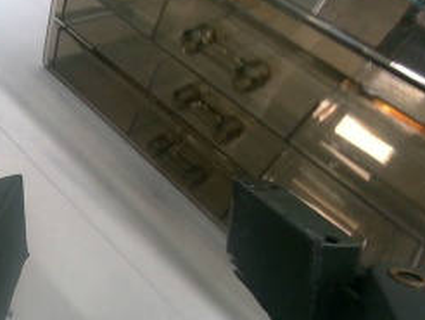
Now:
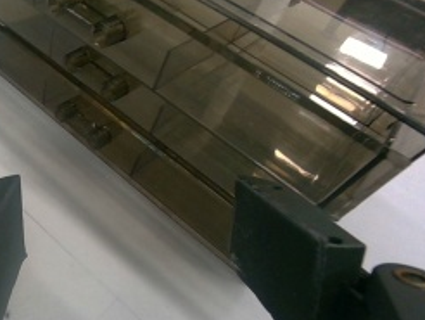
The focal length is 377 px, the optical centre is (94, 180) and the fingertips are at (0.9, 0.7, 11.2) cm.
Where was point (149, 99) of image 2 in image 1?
[264, 144]
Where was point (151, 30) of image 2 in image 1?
[291, 75]
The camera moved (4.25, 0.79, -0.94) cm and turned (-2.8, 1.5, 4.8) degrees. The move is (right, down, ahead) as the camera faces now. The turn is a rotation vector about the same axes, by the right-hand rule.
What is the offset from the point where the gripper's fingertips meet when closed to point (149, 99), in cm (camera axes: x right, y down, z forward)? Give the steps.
Match in image 1: (264, 144)
Lens distortion: small
Without the rotation = (264, 144) rotated by (2.8, -1.5, -4.8) degrees = (249, 112)
Parallax in x = 249 - 149 = 100 px
Pixels from centre = 249 - 94 = 155 px
Depth = (focal length × move right - pixels from centre × move ahead) / parallax = (377 × 4.25 - 155 × (-0.94)) / 100 = (1602.25 - (-145.7)) / 100 = 1747.95 / 100 = 17.5 cm
Right of the camera = (x - centre x) × depth / focal length = (149 - 94) × 17.5 / 377 = 2.6 cm
Down from the camera = (y - centre y) × depth / focal length = (99 - 180) × 17.5 / 377 = -3.8 cm
Offset = (right, down, depth) - fingertips = (2.6, -3.8, 17.5) - (0.9, 0.7, 11.2) = (1.7, -4.5, 6.3) cm
Between the fingers? no
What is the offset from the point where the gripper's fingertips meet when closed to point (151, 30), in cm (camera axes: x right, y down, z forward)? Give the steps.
Match in image 1: (291, 75)
Lens distortion: small
Without the rotation = (291, 75) rotated by (2.8, -1.5, -4.8) degrees = (271, 41)
Parallax in x = 271 - 151 = 120 px
Pixels from centre = 271 - 94 = 177 px
Depth = (focal length × move right - pixels from centre × move ahead) / parallax = (377 × 4.25 - 177 × (-0.94)) / 120 = (1602.25 - (-166.38)) / 120 = 1768.63 / 120 = 14.7 cm
Right of the camera = (x - centre x) × depth / focal length = (151 - 94) × 14.7 / 377 = 2.2 cm
Down from the camera = (y - centre y) × depth / focal length = (30 - 180) × 14.7 / 377 = -5.8 cm
Offset = (right, down, depth) - fingertips = (2.2, -5.8, 14.7) - (0.9, 0.7, 11.2) = (1.3, -6.5, 3.5) cm
Between the fingers? no
